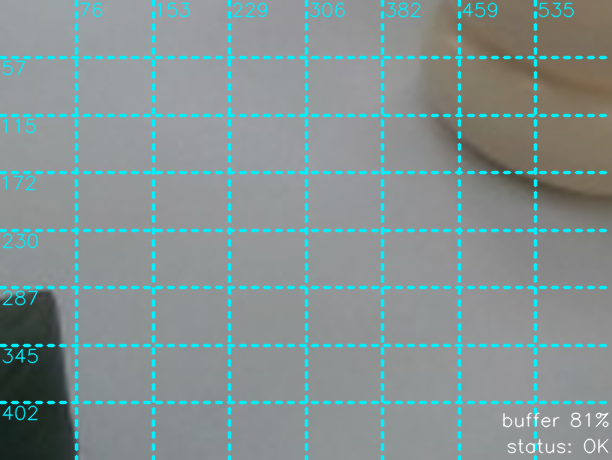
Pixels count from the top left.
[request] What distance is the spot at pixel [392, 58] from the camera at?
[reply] 298 millimetres
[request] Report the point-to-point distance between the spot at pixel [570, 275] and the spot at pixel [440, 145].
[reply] 59 millimetres
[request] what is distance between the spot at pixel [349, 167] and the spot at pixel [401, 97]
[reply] 38 millimetres
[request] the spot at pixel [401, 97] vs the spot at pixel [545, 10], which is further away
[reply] the spot at pixel [401, 97]
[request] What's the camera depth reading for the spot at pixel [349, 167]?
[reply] 257 millimetres
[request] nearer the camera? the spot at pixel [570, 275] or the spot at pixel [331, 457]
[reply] the spot at pixel [331, 457]
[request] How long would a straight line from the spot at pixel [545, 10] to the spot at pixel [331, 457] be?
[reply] 113 millimetres
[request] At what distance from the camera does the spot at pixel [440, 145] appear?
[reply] 264 millimetres
